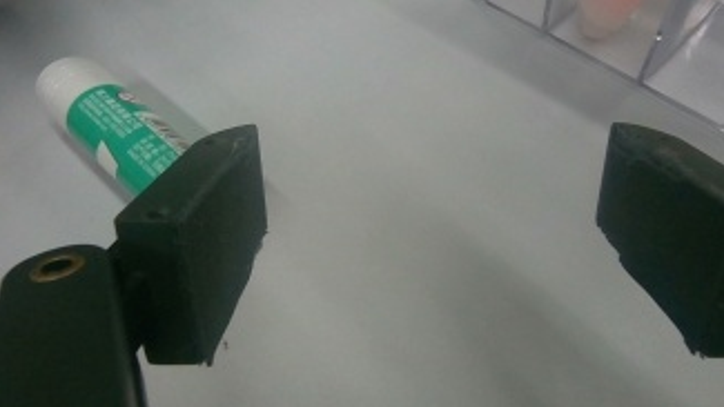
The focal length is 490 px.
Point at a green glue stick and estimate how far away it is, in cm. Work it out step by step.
Location: (128, 139)
Edges: (80, 144), (130, 94)
Span in pixels = √((130 − 80)² + (144 − 94)²) = 71 px
True span ≈ 2.3 cm
Depth = focal length × true span ÷ span in pixels = 490 × 2.3 ÷ 71 = 15.9 cm
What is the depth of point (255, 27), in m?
0.214
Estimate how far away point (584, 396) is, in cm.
12.2
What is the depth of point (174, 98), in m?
0.195
